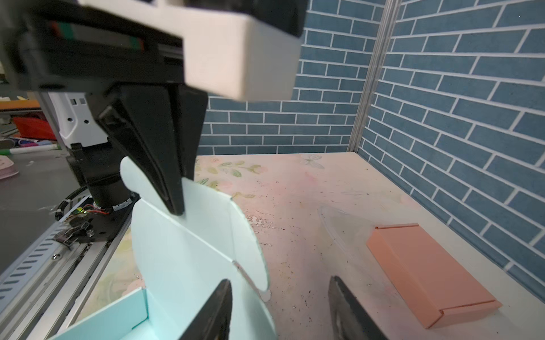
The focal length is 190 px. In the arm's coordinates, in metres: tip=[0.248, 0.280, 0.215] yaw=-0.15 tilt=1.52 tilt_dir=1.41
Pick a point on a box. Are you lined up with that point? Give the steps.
Box: at (445, 298)
Spot straight below the gripper: (275, 287)
Error right in the picture ~ 0.260 m
Error up in the picture ~ 0.097 m (as if seen from straight overhead; perspective puts the point's pixel below the landing spot)
Picture right, in the arm's axes = (cos(yaw), sin(yaw)) = (cos(-0.15), sin(-0.15)) = (0.989, -0.149)
Picture up, in the arm's axes = (-sin(yaw), cos(yaw)) = (0.149, 0.989)
Move = error right * picture right + error up * picture up = 0.260 * (0.989, -0.149) + 0.097 * (0.149, 0.989) = (0.272, 0.057) m
Goal = tip + move = (0.248, 0.280) + (0.272, 0.057) = (0.520, 0.337) m
Distance to move = sqrt(0.272**2 + 0.057**2) = 0.278 m
Lined up (within 0.02 m)? 0.278 >= 0.02, so no
